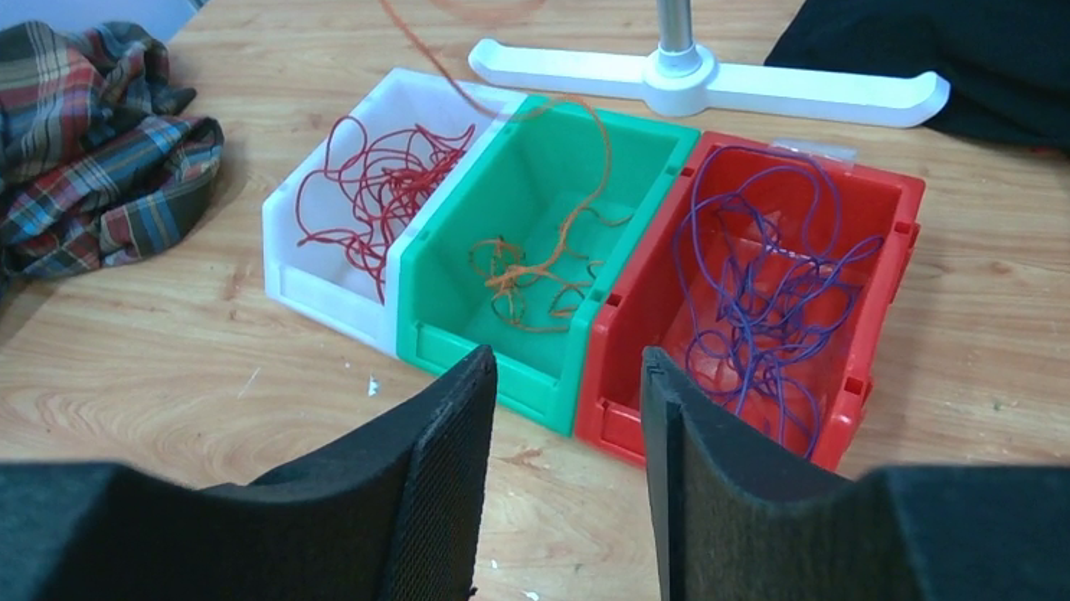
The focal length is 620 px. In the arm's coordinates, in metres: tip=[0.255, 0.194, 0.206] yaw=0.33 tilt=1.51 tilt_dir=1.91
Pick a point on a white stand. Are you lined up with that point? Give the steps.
White stand: at (674, 78)
Where the gripper would land if it went straight down: (660, 559)
Gap right in the picture ≈ 0.036 m
Gap up in the picture ≈ 0.327 m
Picture right, in the arm's axes = (cos(yaw), sin(yaw)) = (cos(0.33), sin(0.33)) = (0.946, 0.324)
Picture up, in the arm's axes = (-sin(yaw), cos(yaw)) = (-0.324, 0.946)
Move = gap right × picture right + gap up × picture up = 0.036 × (0.946, 0.324) + 0.327 × (-0.324, 0.946) = (-0.072, 0.321) m
Goal = tip + move = (0.255, 0.194) + (-0.072, 0.321) = (0.183, 0.515) m
Distance to move = √((-0.072)² + 0.321²) = 0.329 m
Lined up (within 0.02 m)? 0.329 ≥ 0.02, so no
